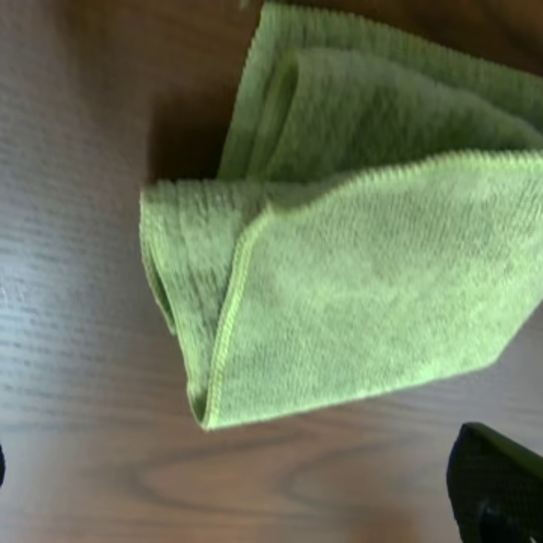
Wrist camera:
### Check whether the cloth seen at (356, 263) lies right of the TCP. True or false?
true

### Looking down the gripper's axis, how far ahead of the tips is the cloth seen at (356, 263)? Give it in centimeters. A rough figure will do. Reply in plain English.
Estimated 7cm.

